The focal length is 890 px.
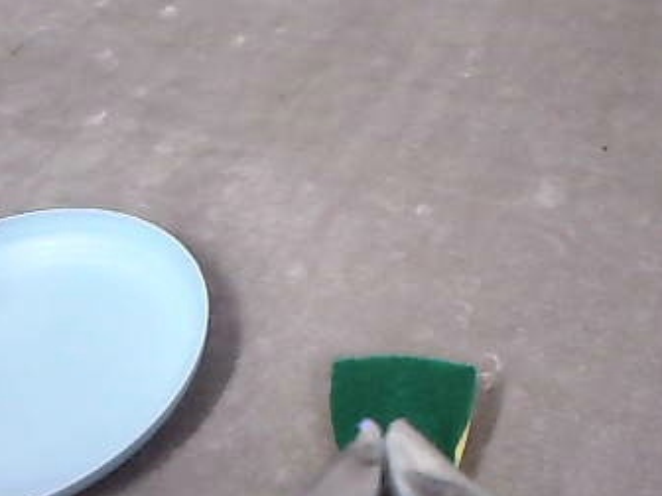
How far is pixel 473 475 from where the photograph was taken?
1.309ft

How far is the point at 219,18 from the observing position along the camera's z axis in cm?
72.1

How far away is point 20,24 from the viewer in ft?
2.47

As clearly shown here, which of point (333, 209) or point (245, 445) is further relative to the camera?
point (333, 209)

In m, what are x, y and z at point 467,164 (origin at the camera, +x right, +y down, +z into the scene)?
(0.086, -0.053, 0.553)

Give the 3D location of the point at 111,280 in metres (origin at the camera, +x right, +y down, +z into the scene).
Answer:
(-0.125, 0.019, 0.516)

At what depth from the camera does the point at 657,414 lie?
406 mm

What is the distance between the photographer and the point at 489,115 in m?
0.59

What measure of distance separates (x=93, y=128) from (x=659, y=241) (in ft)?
1.26

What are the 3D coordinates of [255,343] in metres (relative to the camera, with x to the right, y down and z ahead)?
(-0.040, 0.051, 0.473)

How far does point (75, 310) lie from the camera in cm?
50.4

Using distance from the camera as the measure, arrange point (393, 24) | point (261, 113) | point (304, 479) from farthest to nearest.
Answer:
point (393, 24) > point (261, 113) > point (304, 479)

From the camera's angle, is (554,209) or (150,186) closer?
(554,209)

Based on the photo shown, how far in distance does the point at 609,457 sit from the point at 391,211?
203 mm

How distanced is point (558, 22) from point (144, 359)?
394mm

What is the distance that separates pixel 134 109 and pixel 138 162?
0.06 m

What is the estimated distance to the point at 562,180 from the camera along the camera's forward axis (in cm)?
53.2

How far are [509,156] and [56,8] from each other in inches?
16.64

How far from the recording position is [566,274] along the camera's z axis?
47.7 centimetres

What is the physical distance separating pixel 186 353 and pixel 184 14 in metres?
0.36

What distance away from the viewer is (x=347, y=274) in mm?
500

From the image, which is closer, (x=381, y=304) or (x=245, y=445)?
(x=245, y=445)

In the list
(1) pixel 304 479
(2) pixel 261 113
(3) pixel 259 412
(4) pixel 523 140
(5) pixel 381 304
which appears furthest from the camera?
(2) pixel 261 113
